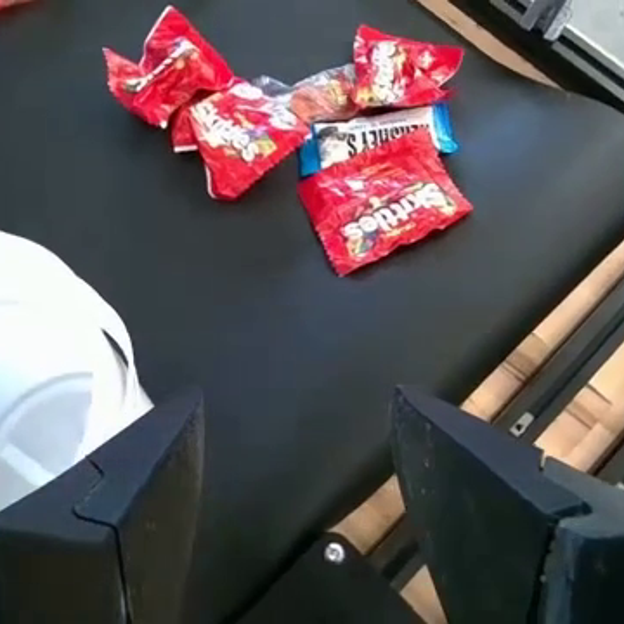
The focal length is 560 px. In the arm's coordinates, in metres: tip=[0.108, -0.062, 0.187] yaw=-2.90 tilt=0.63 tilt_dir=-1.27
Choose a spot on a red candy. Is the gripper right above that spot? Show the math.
Red candy: pixel (382, 198)
Spot straight below the gripper: (287, 443)
Offset right in the picture ≈ 0.054 m
Offset up in the picture ≈ 0.136 m
Picture right, in the arm's axes = (cos(yaw), sin(yaw)) = (cos(-2.90), sin(-2.90)) = (-0.971, -0.239)
Picture up, in the arm's axes = (-sin(yaw), cos(yaw)) = (0.239, -0.971)
Move = offset right * picture right + offset up * picture up = 0.054 * (-0.971, -0.239) + 0.136 * (0.239, -0.971) = (-0.020, -0.145) m
New position = tip + move = (0.108, -0.062) + (-0.020, -0.145) = (0.088, -0.207) m
Distance to move = sqrt((-0.020)^2 + (-0.145)^2) = 0.146 m
Lined up (within 0.02 m)? 0.146 >= 0.02, so no
